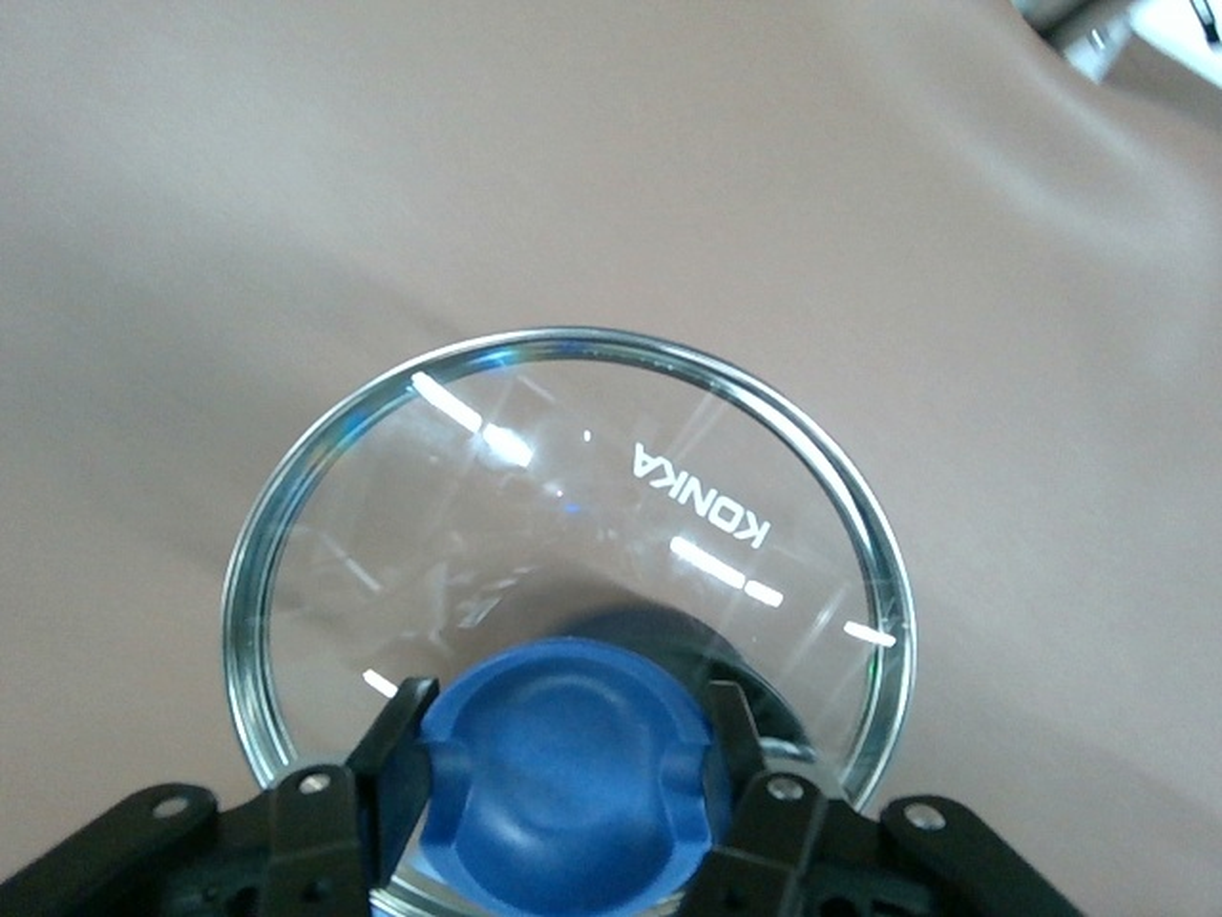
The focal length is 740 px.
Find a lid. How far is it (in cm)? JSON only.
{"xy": [503, 447], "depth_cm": 36.0}
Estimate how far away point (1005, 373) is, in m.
0.424
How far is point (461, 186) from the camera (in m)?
0.394
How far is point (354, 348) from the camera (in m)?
0.397
